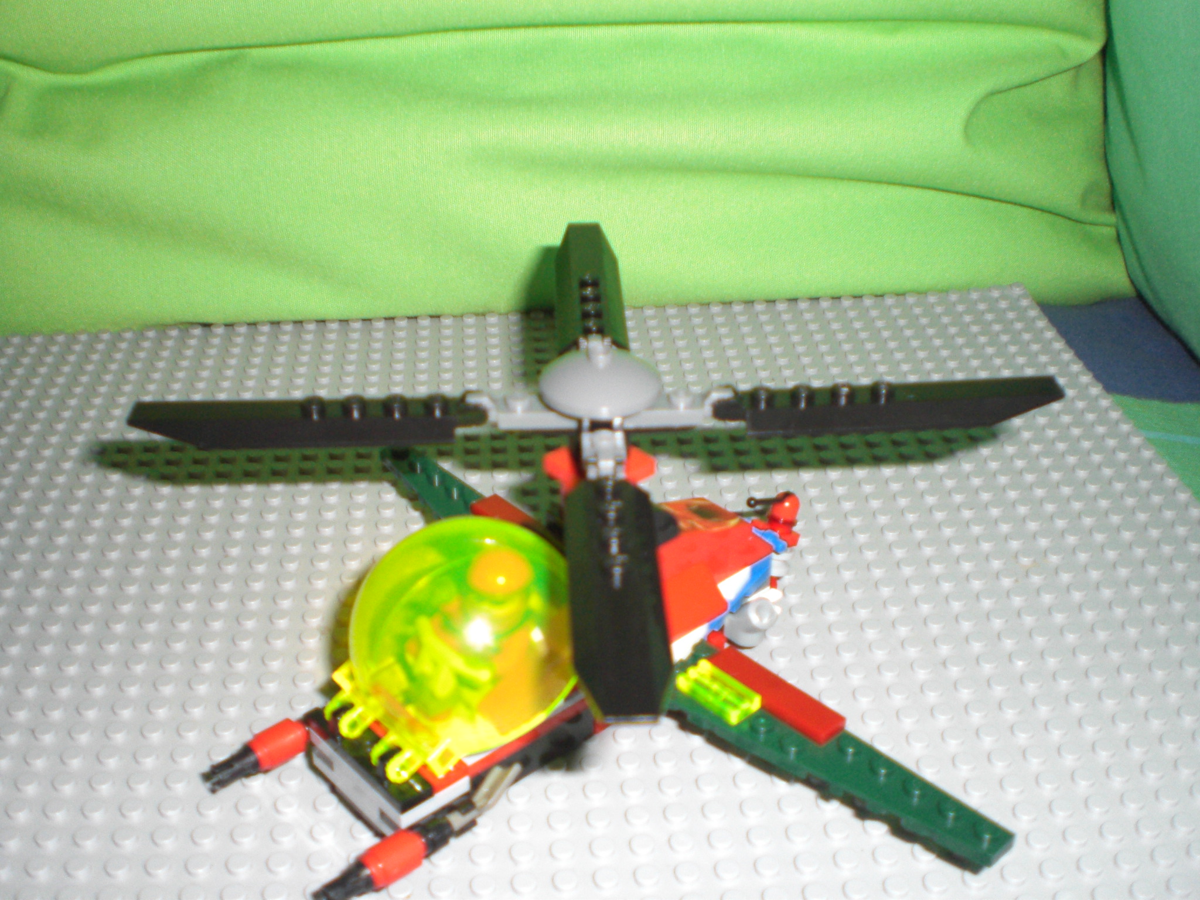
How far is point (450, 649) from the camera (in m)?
0.244
